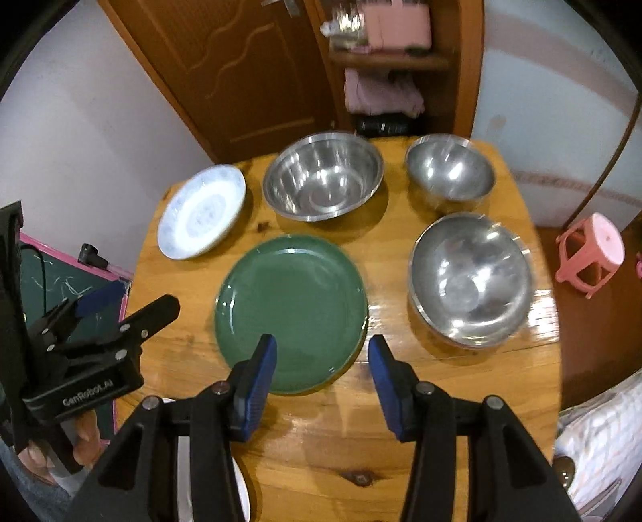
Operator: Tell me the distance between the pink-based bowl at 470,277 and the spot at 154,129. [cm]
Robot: approx. 141.6 cm
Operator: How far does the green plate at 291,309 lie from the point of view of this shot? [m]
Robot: approx. 0.268 m
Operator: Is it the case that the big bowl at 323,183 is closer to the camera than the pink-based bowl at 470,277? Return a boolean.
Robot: false
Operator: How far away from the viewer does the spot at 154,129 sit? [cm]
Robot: approx. 86.7 cm
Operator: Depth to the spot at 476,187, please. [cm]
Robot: approx. 22.9 cm
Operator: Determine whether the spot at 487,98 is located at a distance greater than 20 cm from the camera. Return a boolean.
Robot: true
